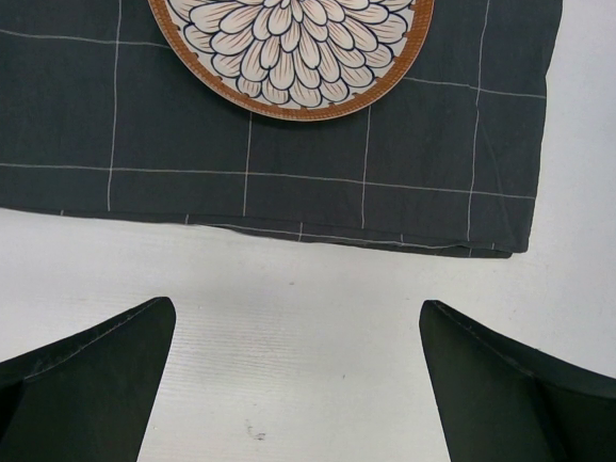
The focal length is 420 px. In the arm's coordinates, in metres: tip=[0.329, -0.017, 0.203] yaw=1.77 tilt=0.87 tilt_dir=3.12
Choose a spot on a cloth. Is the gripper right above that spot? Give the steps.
Cloth: at (97, 125)
Going straight down, the gripper lands at: (248, 271)
Gap right in the picture ≈ -0.107 m
Gap up in the picture ≈ 0.105 m
Picture right, in the arm's axes = (cos(yaw), sin(yaw)) = (cos(1.77), sin(1.77)) = (-0.198, 0.980)
Picture up, in the arm's axes = (-sin(yaw), cos(yaw)) = (-0.980, -0.198)
Move = gap right × picture right + gap up × picture up = -0.107 × (-0.198, 0.980) + 0.105 × (-0.980, -0.198) = (-0.082, -0.126) m
Target = tip + move = (0.329, -0.017) + (-0.082, -0.126) = (0.247, -0.143) m
Distance to move = √((-0.082)² + (-0.126)²) = 0.150 m
Lined up (within 0.02 m)? 0.150 ≥ 0.02, so no
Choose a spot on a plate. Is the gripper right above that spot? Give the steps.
Plate: at (289, 58)
Going straight down, the gripper lands at: (248, 271)
Gap right in the picture ≈ 0.030 m
Gap up in the picture ≈ 0.161 m
Picture right, in the arm's axes = (cos(yaw), sin(yaw)) = (cos(1.77), sin(1.77)) = (-0.198, 0.980)
Picture up, in the arm's axes = (-sin(yaw), cos(yaw)) = (-0.980, -0.198)
Move = gap right × picture right + gap up × picture up = 0.030 × (-0.198, 0.980) + 0.161 × (-0.980, -0.198) = (-0.164, -0.002) m
Target = tip + move = (0.329, -0.017) + (-0.164, -0.002) = (0.165, -0.019) m
Distance to move = √((-0.164)² + (-0.002)²) = 0.164 m
Lined up (within 0.02 m)? 0.164 ≥ 0.02, so no
